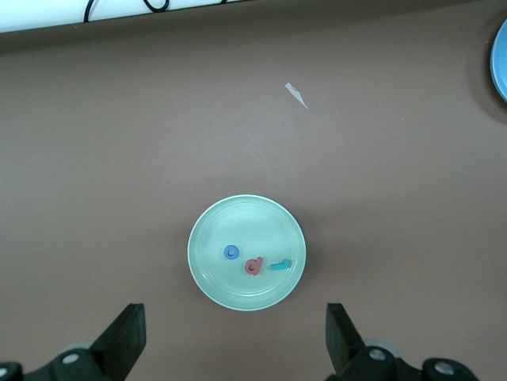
The estimated width of the green plate located at (250,222) is 19.6 cm.
The z-distance from the camera to the green plate located at (250,222) is 52.8 cm.
